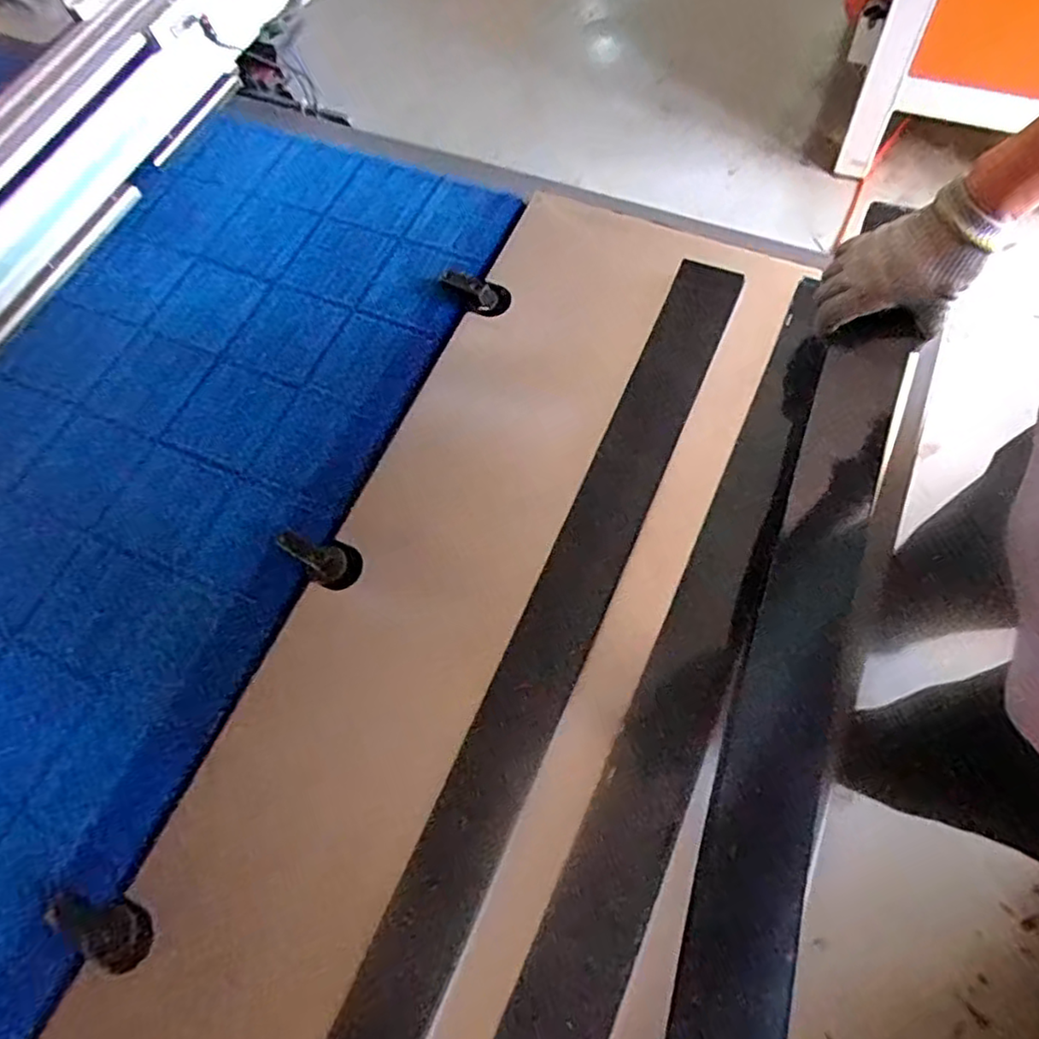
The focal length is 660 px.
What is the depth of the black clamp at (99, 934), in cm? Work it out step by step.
Edge pixels: (47, 921), (153, 921)
Actual size ≈ 7.4 cm
Size in pixels = 153 - 47 = 106 px
Depth = focal length · actual size / size in pixels = 660 · 7.4 / 106 = 46.1 cm
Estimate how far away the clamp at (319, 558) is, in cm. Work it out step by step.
Edge pixels: (277, 546), (363, 562)
Actual size ≈ 7.6 cm
Size in pixels = √((363 - 277)² + (562 - 546)²) = 87 px
Depth = focal length · actual size / size in pixels = 660 · 7.6 / 87 = 57.7 cm
